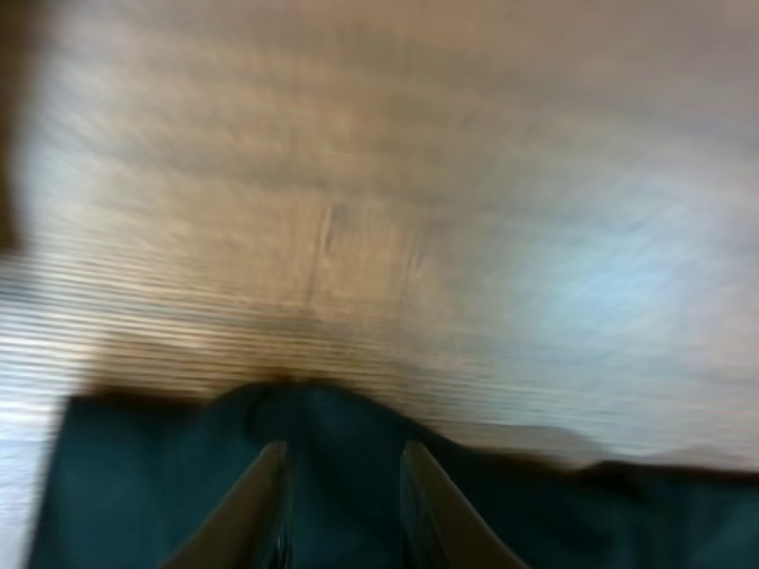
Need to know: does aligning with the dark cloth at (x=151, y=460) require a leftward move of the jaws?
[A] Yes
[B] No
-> [A]
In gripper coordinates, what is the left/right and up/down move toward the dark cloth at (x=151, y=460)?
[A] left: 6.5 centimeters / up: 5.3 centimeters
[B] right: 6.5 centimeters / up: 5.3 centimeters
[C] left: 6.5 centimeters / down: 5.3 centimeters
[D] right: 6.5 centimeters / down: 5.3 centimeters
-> [C]
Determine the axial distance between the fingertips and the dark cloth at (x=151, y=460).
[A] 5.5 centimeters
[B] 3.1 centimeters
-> [A]
